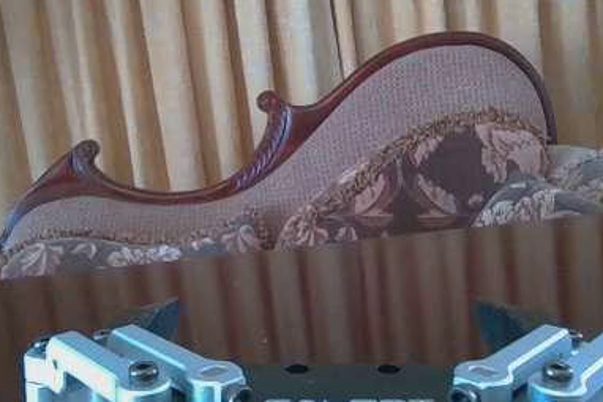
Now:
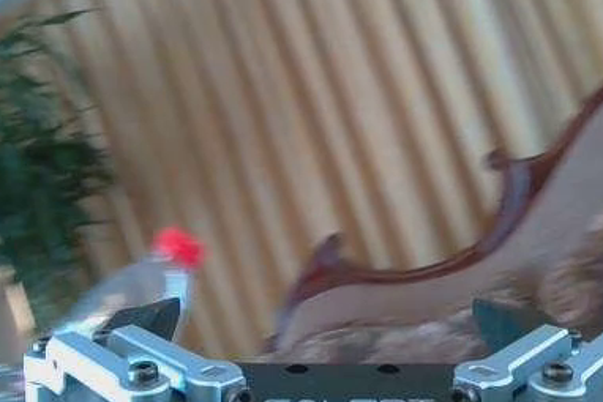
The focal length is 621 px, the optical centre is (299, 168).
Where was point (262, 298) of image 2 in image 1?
[1, 199]
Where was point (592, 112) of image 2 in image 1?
[365, 77]
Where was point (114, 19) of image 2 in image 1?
out of view
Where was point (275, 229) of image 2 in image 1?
[31, 127]
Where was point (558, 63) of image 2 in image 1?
[350, 28]
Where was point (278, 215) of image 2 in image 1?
[38, 113]
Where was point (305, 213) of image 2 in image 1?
[68, 117]
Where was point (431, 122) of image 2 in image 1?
[220, 53]
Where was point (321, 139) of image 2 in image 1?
[102, 43]
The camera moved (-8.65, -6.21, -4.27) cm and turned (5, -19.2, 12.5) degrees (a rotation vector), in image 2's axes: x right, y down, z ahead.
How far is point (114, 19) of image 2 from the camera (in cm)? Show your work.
Same point in image 1: out of view, so can't triangulate
Estimated depth ≈ 277.0 cm
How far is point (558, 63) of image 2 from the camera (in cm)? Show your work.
Same point in image 1: (350, 28)
Lens distortion: small
Corrected for the turn = (350, 28) rotated by (-5, 19.2, -12.5) degrees = (540, 43)
Shift in y = 43 - 63 = -20 px
Pixels from centre = 43 - 168 = -125 px
Depth = (focal length * move down - pixels from centre * move ahead) / shift = (621 * (-6.21) - (-125) * (-4.27)) / (-20) = (-3856.41 - 533.75) / (-20) = -4390.16 / (-20) = 219.5 cm
